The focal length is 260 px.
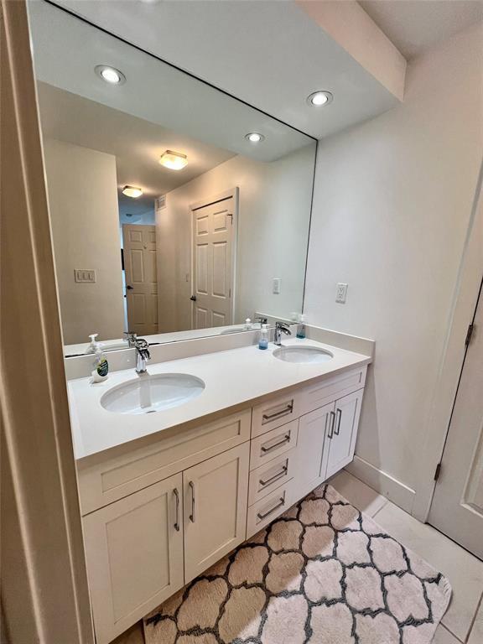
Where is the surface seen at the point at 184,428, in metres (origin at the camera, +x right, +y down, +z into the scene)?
(-0.19, 0.35, 0.84)

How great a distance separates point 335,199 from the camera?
1.68 m

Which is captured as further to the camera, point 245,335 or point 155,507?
point 245,335

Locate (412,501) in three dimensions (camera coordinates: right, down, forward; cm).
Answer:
(96, 101, 146)

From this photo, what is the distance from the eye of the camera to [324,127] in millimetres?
1576

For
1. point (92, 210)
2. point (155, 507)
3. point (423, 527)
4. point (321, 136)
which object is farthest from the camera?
point (321, 136)

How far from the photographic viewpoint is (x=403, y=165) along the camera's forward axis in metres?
1.36

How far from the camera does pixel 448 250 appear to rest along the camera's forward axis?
124 cm

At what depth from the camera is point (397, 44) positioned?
1.21 m

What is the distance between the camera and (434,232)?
128 centimetres

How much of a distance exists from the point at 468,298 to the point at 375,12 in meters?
1.27

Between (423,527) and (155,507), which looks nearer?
(155,507)

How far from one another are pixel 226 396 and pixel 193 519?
1.47 ft

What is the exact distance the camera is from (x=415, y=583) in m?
1.13

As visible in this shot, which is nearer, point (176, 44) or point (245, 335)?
point (176, 44)

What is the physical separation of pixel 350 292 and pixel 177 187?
1.20 metres

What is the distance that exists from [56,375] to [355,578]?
151cm

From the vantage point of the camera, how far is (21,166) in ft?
0.95

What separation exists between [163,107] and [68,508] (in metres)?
1.57

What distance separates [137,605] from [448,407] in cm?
154

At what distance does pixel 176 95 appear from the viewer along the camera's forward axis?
3.99ft

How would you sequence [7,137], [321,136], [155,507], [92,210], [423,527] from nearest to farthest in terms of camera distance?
1. [7,137]
2. [155,507]
3. [92,210]
4. [423,527]
5. [321,136]

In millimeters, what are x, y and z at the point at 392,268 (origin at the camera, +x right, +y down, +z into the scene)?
(837, -296, 1440)
